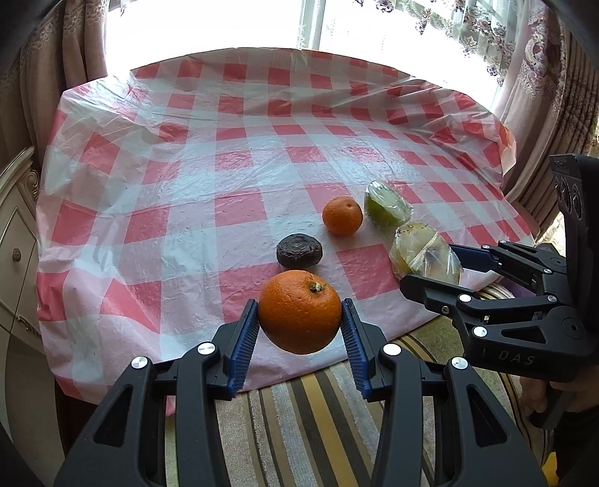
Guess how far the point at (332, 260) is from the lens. 22.0 cm
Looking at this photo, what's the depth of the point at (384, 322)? 18.1 cm
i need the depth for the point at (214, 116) 39.7 cm
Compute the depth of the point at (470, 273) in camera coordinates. 22.4 cm
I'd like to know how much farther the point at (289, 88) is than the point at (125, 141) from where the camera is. 22.2 cm
